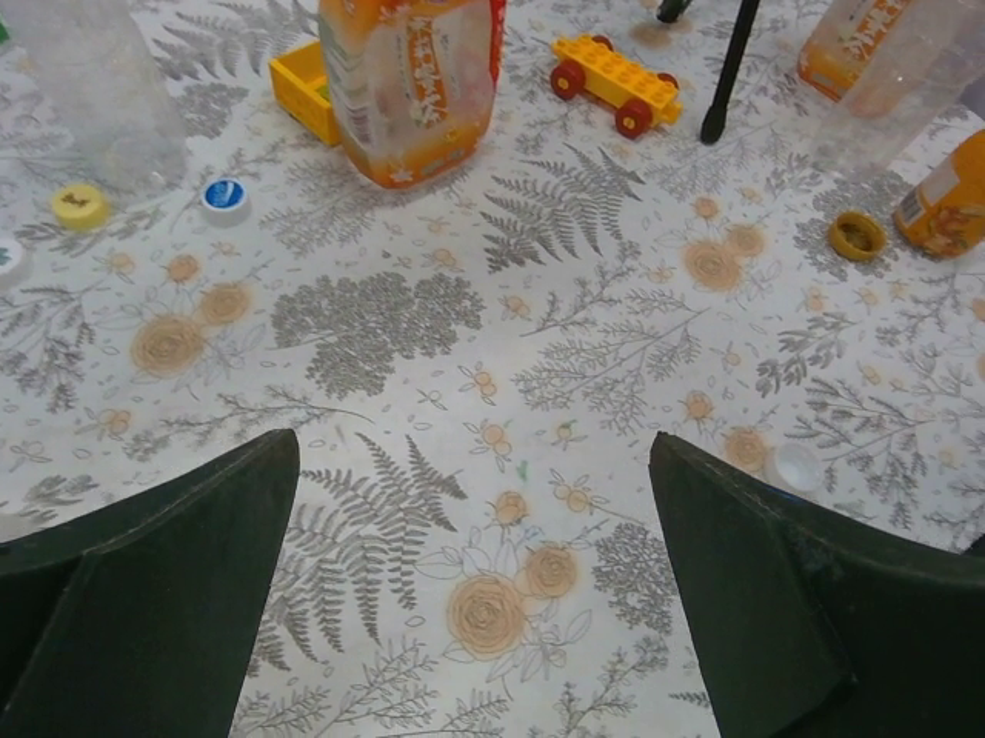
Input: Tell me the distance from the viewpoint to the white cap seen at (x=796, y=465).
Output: 368 millimetres
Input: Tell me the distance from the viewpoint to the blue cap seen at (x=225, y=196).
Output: 390 millimetres
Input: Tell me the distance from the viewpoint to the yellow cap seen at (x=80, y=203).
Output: 378 millimetres
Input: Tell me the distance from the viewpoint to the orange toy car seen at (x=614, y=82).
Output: 475 millimetres
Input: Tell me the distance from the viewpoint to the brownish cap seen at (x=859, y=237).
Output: 467 millimetres
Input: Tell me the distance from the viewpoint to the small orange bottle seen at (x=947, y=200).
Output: 435 millimetres
